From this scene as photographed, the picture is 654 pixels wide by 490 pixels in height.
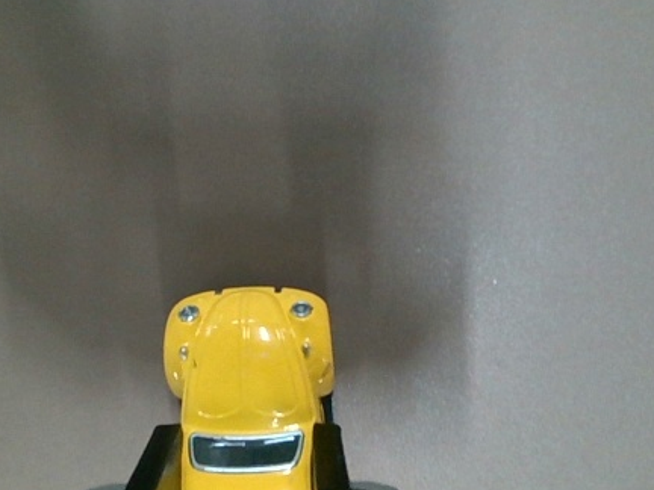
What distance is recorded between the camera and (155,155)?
0.17 metres

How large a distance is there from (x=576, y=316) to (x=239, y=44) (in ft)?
0.42

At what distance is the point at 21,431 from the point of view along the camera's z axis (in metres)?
0.18

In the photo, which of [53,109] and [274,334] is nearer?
[274,334]

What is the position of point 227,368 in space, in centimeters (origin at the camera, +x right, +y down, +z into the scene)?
(-2.5, 3.1, 14.6)

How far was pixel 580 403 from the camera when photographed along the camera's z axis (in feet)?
0.60

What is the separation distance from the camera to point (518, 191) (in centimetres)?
17.3

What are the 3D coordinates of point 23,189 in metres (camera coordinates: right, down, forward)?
(-0.093, -0.017, 0.174)

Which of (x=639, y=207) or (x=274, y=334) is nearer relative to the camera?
(x=274, y=334)

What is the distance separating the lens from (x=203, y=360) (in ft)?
0.48

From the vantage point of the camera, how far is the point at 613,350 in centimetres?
18.0

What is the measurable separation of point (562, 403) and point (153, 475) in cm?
12.2

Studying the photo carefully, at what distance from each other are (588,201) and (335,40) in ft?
0.28

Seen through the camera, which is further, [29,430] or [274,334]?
[29,430]

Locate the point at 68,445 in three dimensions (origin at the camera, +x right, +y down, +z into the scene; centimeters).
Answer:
(-8.4, 6.6, 18.6)

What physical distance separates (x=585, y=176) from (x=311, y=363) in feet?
0.31

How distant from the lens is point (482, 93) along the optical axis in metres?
0.17

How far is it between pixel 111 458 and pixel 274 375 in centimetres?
8.0

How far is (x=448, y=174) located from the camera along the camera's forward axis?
0.566 ft

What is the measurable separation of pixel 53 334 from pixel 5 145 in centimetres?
6.1

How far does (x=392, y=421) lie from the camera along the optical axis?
7.23 inches
